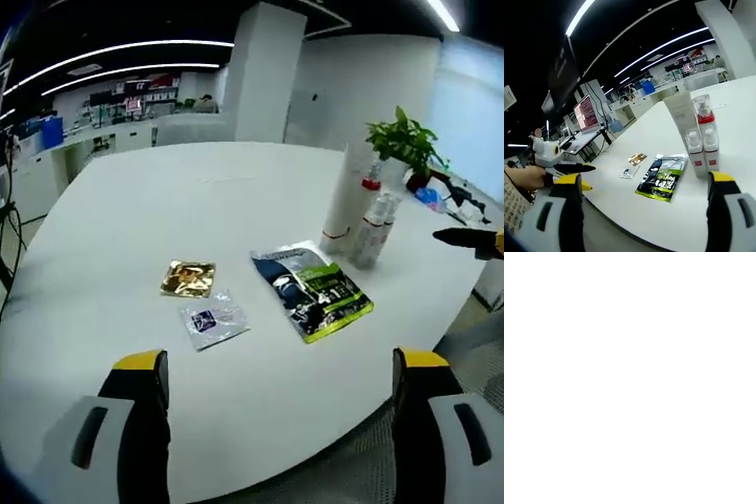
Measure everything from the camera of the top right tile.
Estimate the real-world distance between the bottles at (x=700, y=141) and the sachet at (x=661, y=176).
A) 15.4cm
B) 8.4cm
A
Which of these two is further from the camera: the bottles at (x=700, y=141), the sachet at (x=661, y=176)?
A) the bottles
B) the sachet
B
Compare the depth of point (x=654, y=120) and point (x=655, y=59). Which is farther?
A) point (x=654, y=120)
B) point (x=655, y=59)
B
